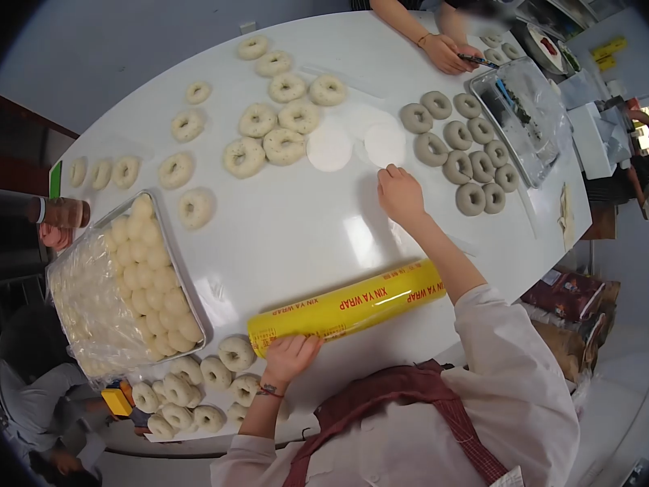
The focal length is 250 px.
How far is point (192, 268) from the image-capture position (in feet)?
1.664

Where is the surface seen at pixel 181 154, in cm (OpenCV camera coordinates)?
(-33.6, -20.6, 48.6)

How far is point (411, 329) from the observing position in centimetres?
55.9

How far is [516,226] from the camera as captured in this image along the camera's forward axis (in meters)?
0.584

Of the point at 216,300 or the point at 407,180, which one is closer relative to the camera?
the point at 407,180

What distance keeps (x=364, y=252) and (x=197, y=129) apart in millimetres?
480

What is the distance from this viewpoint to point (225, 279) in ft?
1.694

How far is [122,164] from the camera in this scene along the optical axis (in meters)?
0.458

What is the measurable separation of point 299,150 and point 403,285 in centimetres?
34.8

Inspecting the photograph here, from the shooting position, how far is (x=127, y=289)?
46.2 centimetres

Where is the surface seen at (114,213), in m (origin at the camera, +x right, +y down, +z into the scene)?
(-0.532, -0.078, 0.458)

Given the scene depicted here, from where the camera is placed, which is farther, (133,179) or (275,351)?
(133,179)

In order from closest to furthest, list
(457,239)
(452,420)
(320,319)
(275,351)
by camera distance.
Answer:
(452,420), (275,351), (320,319), (457,239)

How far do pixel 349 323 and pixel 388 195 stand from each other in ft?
0.817

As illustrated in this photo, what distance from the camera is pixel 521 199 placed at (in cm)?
57.8

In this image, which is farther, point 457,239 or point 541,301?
point 541,301

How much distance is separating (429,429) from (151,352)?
613mm

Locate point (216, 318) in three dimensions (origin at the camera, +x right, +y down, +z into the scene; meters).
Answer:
(-0.253, 0.173, 0.527)

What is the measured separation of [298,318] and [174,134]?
502mm

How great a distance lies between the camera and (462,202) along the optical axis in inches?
21.86

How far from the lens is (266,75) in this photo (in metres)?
0.489

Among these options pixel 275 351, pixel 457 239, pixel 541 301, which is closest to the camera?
pixel 275 351

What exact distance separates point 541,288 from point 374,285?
5.574 ft
